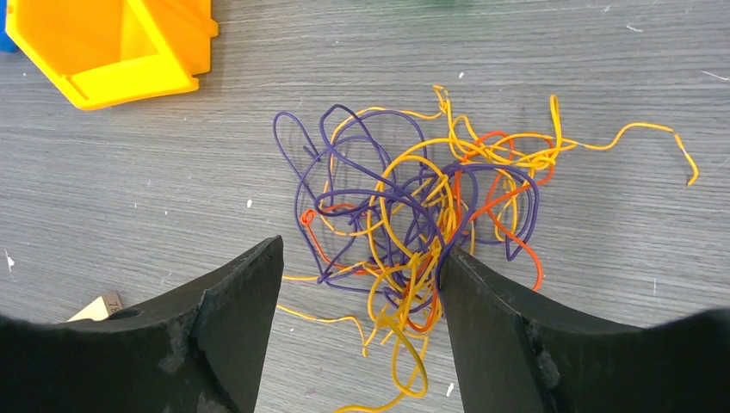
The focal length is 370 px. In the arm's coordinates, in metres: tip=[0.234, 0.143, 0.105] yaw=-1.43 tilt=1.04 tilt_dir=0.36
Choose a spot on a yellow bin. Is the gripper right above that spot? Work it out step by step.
Yellow bin: pixel (120, 51)
Spot straight below the gripper: (402, 250)
Gap right in the picture: about -0.260 m
Gap up in the picture: about 0.176 m
Picture right, in the arm's axes = (cos(yaw), sin(yaw)) = (cos(-1.43), sin(-1.43)) = (0.140, -0.990)
Picture up, in the arm's axes = (-sin(yaw), cos(yaw)) = (0.990, 0.140)
Move = gap right * picture right + gap up * picture up = -0.260 * (0.140, -0.990) + 0.176 * (0.990, 0.140) = (0.138, 0.282) m
Goal = tip + move = (0.234, 0.143) + (0.138, 0.282) = (0.372, 0.425) m
Distance to move = sqrt(0.138^2 + 0.282^2) = 0.314 m
Lined up (within 0.02 m)? 0.314 >= 0.02, so no
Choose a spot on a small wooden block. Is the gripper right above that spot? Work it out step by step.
Small wooden block: pixel (95, 309)
Spot straight below the gripper: (402, 250)
Gap right in the picture: about -0.260 m
Gap up in the picture: about -0.049 m
Picture right, in the arm's axes = (cos(yaw), sin(yaw)) = (cos(-1.43), sin(-1.43)) = (0.140, -0.990)
Picture up, in the arm's axes = (-sin(yaw), cos(yaw)) = (0.990, 0.140)
Move = gap right * picture right + gap up * picture up = -0.260 * (0.140, -0.990) + (-0.049) * (0.990, 0.140) = (-0.085, 0.251) m
Goal = tip + move = (0.234, 0.143) + (-0.085, 0.251) = (0.149, 0.394) m
Distance to move = sqrt((-0.085)^2 + 0.251^2) = 0.265 m
Lined up (within 0.02 m)? 0.265 >= 0.02, so no
